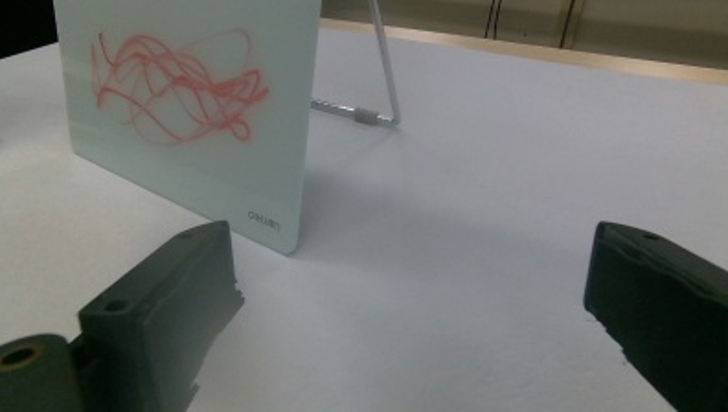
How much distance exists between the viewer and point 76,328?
0.176 meters

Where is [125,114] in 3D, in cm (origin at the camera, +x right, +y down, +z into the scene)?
(-14.6, -5.6, 24.7)

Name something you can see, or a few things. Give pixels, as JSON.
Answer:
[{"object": "wire stand", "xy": [386, 74]}, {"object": "pale glass writing board", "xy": [184, 92]}]

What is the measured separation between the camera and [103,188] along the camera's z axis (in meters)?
0.260

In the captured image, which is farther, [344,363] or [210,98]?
[210,98]

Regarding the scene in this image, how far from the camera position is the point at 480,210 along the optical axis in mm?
226

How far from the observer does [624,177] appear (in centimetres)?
24.6

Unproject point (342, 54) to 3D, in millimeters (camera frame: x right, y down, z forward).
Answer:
(-22, -161, 427)

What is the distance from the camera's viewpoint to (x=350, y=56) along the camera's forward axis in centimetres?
42.0

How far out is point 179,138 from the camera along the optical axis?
0.741 feet

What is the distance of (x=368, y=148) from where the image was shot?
0.927ft

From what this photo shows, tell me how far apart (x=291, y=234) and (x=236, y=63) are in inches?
3.36

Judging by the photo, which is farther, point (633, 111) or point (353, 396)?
point (633, 111)

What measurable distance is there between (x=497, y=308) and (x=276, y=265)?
10.6 cm

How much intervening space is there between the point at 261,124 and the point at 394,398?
0.435ft

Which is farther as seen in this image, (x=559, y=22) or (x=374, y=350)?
(x=559, y=22)

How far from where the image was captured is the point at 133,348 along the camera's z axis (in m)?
0.057

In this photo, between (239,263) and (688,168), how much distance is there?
0.921 feet
